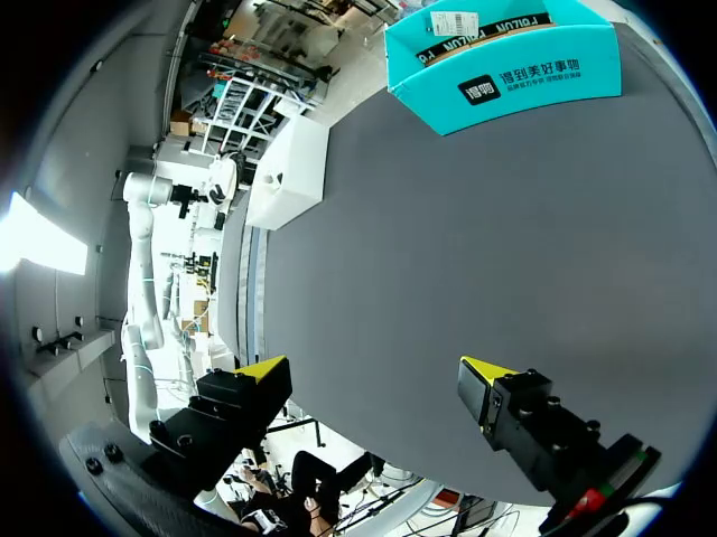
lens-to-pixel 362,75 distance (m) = 2.05
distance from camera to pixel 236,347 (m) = 1.41
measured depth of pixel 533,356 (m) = 0.26
